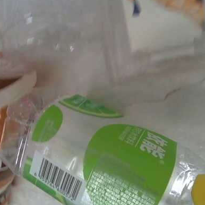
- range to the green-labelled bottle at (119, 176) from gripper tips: 15 mm
